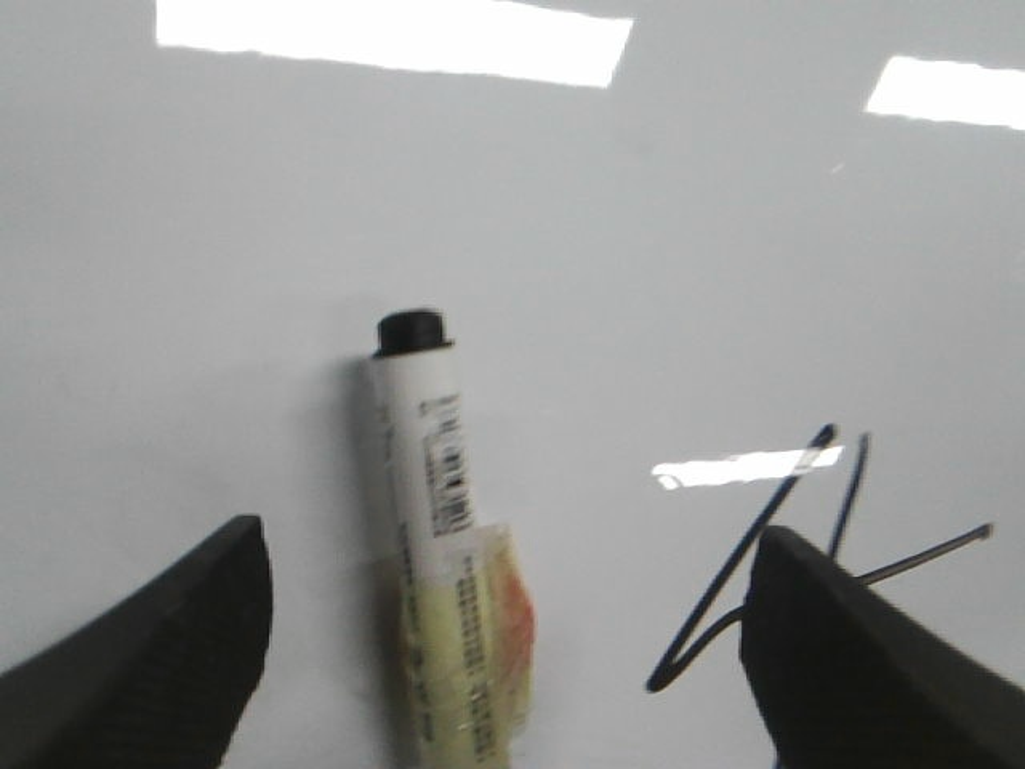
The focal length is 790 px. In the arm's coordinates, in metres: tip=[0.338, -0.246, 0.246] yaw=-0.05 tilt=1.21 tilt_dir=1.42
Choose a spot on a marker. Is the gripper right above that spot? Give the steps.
Marker: at (441, 531)
Where the gripper would land: (421, 734)
Gap right in the picture ≈ -0.005 m, after correcting for the viewing angle (in raw pixels, the point is right of the landing spot)
Gap up in the picture ≈ 0.025 m
Picture right, in the arm's axes = (cos(yaw), sin(yaw)) = (cos(-0.05), sin(-0.05)) = (0.999, -0.050)
Picture up, in the arm's axes = (-sin(yaw), cos(yaw)) = (0.050, 0.999)
Move = gap right * picture right + gap up * picture up = -0.005 * (0.999, -0.050) + 0.025 * (0.050, 0.999) = (-0.004, 0.025) m
Goal = tip + move = (0.338, -0.246) + (-0.004, 0.025) = (0.334, -0.221) m
Length of the move = sqrt((-0.004)^2 + 0.025^2) = 0.025 m
Lined up (within 0.02 m)? 0.025 >= 0.02, so no
